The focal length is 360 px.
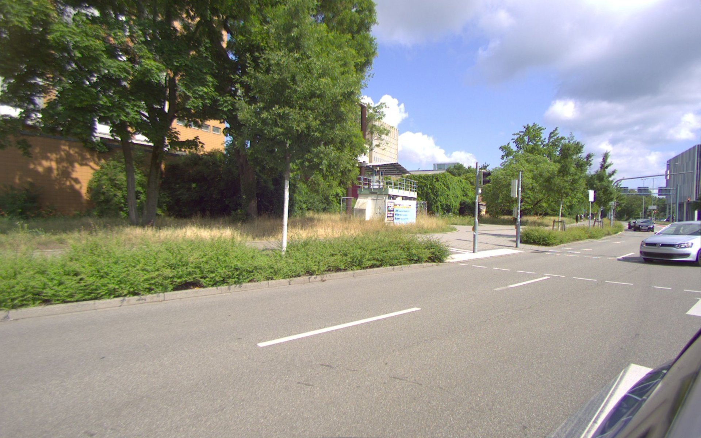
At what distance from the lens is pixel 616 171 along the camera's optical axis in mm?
29727

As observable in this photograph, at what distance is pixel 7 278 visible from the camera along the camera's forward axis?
5396mm

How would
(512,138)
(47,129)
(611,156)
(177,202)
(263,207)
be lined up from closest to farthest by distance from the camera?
(47,129), (177,202), (263,207), (611,156), (512,138)

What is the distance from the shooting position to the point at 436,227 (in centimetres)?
2375

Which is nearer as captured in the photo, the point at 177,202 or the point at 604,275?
the point at 604,275

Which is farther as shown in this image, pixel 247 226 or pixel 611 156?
pixel 611 156

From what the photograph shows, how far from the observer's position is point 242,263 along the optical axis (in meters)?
7.31

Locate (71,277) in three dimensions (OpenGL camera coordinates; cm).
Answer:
(-439, -97, -579)

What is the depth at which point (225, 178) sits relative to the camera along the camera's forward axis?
2318 centimetres

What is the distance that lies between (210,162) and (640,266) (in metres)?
22.4

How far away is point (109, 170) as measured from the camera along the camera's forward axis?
21.5 metres

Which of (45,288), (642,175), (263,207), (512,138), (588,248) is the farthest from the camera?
(512,138)

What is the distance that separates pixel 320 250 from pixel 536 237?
46.8ft

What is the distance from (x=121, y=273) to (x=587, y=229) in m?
25.3

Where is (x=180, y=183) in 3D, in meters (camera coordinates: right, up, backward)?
(-11.44, 2.13, -25.09)

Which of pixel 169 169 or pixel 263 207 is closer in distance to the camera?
pixel 169 169

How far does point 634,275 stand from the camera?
30.7ft

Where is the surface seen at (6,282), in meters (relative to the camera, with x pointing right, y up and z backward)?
(-4.88, -0.94, -5.21)

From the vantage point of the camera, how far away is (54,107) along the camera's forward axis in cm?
1067

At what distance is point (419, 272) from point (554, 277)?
3.24m

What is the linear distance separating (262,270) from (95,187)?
1895 cm

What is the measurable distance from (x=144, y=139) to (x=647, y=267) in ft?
56.9

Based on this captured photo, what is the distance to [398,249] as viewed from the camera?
10550 millimetres
